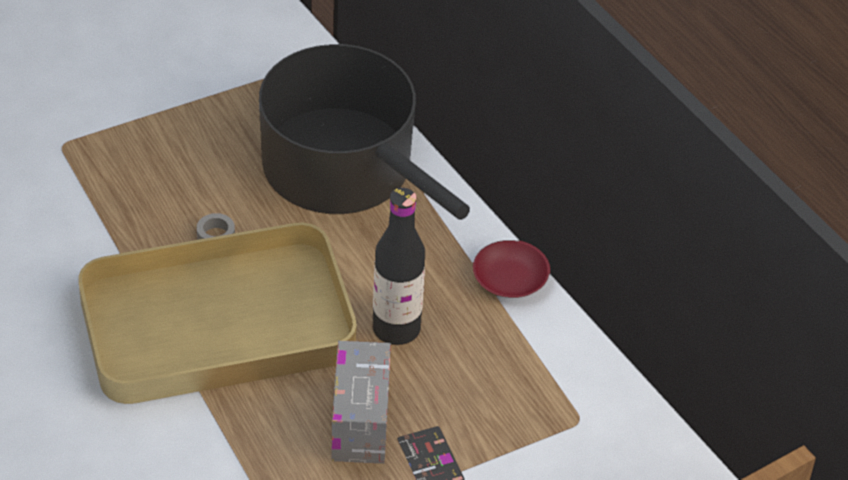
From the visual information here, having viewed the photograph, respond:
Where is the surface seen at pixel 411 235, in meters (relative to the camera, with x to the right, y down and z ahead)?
(-0.015, -0.005, 2.690)

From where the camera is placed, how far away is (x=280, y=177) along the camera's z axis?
2941 mm

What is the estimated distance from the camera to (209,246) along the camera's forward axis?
9.408 ft

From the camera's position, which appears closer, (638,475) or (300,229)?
(638,475)

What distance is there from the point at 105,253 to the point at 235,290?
177mm

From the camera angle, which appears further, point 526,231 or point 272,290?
point 526,231

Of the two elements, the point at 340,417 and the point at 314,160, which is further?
the point at 314,160

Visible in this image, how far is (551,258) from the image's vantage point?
11.119ft

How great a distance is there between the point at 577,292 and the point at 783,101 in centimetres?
104.6

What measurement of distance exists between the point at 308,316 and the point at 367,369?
177 millimetres

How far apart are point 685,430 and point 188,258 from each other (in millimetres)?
652

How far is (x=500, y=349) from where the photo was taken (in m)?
2.810

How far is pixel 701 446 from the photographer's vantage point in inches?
107.25

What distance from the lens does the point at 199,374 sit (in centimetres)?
272.3

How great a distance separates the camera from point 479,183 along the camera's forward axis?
3.496 m

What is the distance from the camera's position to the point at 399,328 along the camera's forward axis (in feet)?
9.136

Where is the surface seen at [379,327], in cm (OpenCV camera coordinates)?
(-5.4, 10.6, 279.7)
